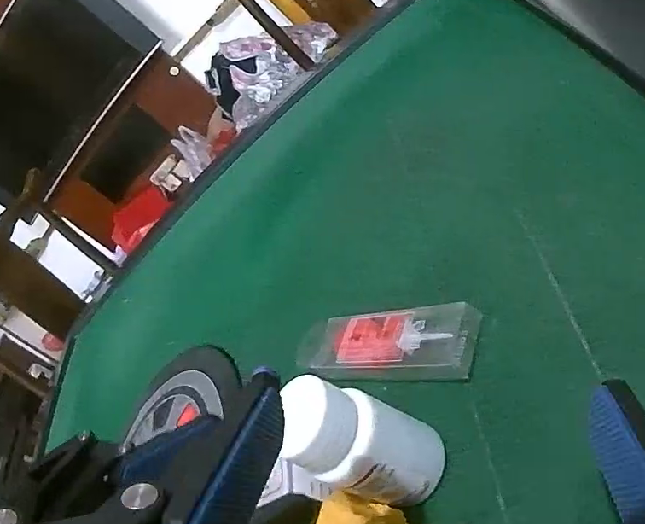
Query: camera to point column 114, row 290 distance pls
Measure in centimeters. Answer in JSON.
Result: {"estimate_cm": 75.4}
Query: Report the point-to-point distance between point column 97, row 367 and point column 587, row 339. Measure in centimeters. Answer in JSON.
Result: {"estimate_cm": 59.6}
Query: Quick one: depth of point column 268, row 517? Measure in centimeters. Answer in JSON.
Result: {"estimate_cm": 17.1}
Query: Looking at this photo, what's the depth of point column 166, row 68? Measure in centimeters. Answer in JSON.
Result: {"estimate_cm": 200.1}
